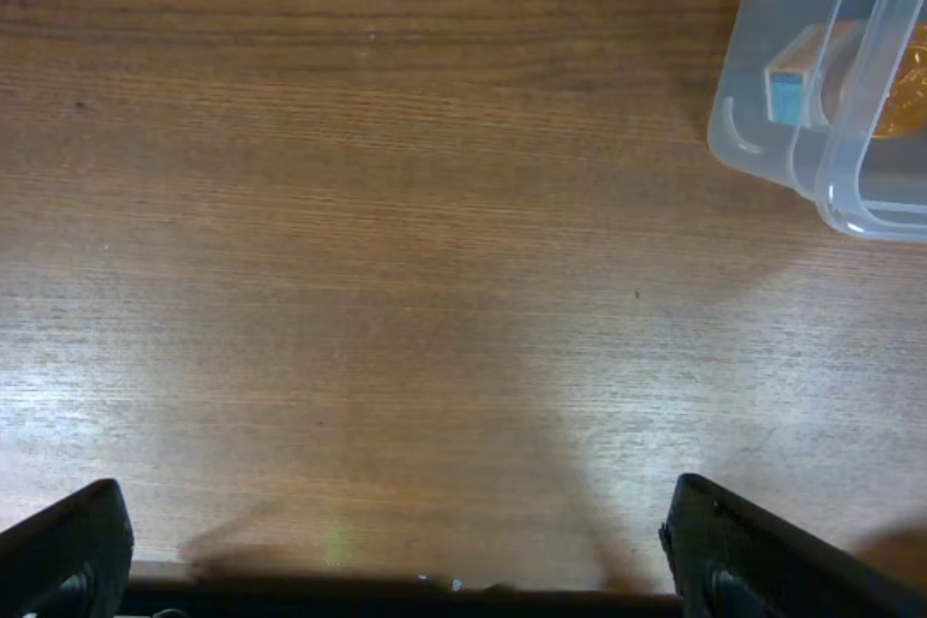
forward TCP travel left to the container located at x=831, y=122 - 4.0 inches
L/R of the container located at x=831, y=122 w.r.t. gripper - right
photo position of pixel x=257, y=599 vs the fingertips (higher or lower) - lower
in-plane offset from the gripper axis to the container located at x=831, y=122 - right: 5.0 inches / up: 2.0 inches
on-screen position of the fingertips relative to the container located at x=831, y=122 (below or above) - below
